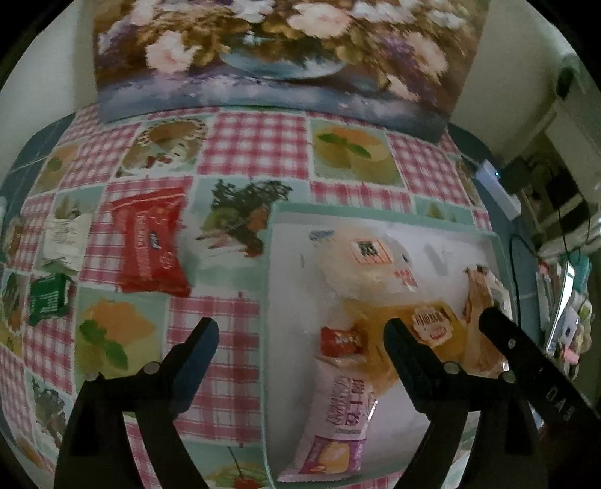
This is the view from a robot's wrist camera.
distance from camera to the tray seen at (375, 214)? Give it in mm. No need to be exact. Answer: 202 mm or so.
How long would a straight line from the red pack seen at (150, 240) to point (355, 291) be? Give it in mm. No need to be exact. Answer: ~151 mm
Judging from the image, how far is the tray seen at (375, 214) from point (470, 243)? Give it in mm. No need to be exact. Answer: I'd say 160 mm.
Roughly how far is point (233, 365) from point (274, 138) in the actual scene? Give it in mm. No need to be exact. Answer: It comes to 249 mm.
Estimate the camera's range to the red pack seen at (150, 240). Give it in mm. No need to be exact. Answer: It's about 142 mm away.
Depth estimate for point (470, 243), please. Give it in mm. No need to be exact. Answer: 240 mm, roughly.
